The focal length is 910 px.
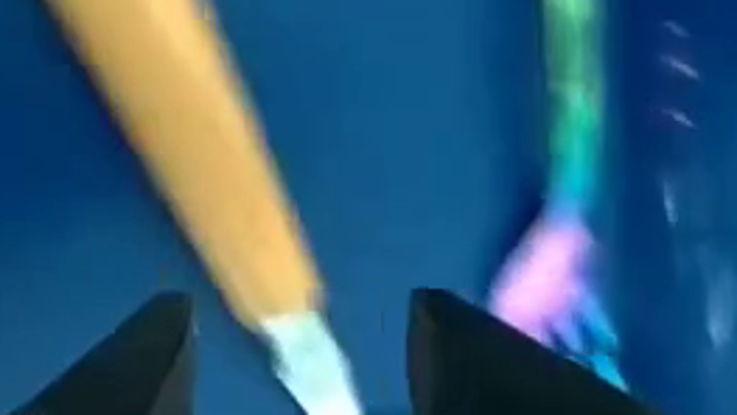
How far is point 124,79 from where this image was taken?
11.6 cm

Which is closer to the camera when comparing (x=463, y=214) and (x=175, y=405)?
(x=175, y=405)

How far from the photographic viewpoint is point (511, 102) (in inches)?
6.03

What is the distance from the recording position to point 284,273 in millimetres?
138

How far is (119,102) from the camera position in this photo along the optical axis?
0.386 ft

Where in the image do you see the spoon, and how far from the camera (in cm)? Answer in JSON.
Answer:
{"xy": [203, 144], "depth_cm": 12.4}

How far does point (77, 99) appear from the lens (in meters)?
0.117

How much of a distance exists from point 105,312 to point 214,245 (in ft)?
0.061

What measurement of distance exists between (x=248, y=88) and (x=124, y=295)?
3.5 cm

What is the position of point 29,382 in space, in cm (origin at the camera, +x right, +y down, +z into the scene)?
(-4.9, 2.5, 12.5)

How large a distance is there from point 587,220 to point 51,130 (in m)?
0.095

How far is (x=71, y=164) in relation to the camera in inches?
4.69

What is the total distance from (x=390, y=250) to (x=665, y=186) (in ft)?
0.160

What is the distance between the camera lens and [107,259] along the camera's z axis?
0.126m

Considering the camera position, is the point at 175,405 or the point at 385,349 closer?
the point at 175,405

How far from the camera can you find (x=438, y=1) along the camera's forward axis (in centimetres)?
14.1

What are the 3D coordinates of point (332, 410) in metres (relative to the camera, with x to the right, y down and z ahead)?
(-0.007, 0.033, 0.152)

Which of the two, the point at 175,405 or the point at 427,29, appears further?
the point at 427,29
